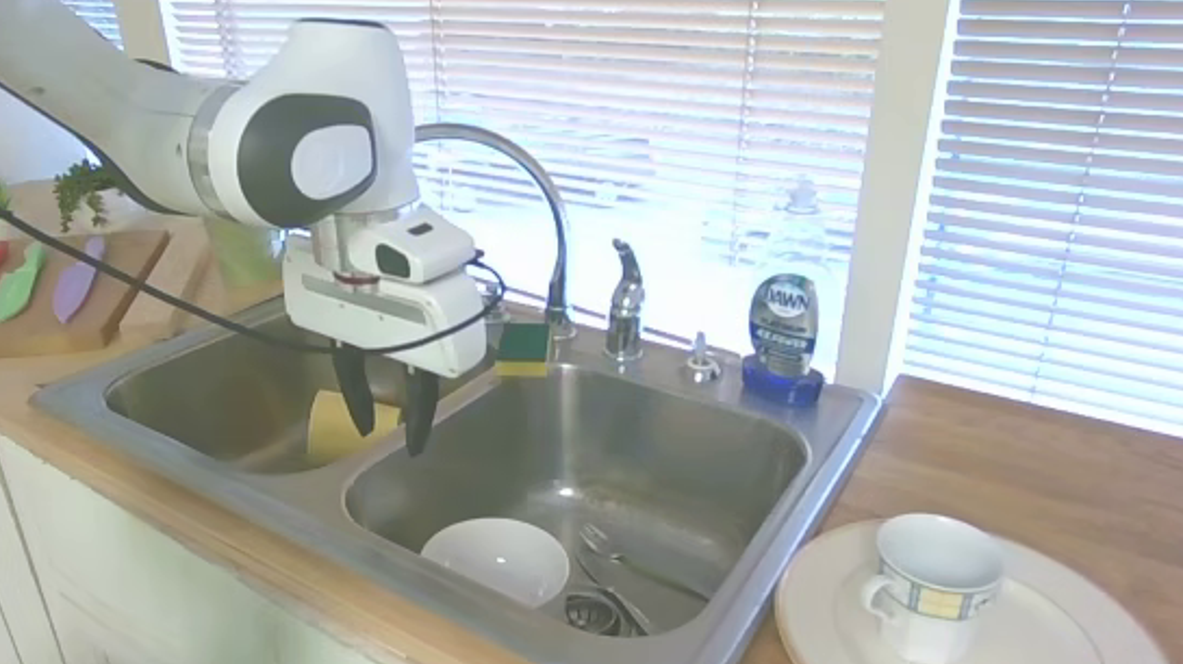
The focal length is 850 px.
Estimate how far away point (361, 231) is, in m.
0.619
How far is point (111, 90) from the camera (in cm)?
53.8
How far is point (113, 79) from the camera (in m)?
0.538
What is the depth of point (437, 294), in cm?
61.8
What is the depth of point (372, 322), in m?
0.676
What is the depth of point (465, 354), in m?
0.640
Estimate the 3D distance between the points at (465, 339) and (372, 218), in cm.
11.3
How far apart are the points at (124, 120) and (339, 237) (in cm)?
15.8
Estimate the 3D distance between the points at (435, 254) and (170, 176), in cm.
18.3
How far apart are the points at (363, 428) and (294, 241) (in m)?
0.176
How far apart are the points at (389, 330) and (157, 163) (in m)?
0.205
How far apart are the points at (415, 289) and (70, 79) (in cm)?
25.2
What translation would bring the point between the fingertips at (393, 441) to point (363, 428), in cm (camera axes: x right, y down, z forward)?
-3.0, -1.0, 1.4
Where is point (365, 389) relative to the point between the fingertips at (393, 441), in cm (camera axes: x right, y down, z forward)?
-2.6, -4.6, 0.3
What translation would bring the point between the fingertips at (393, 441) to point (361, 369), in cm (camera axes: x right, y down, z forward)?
-2.8, -6.4, -0.7
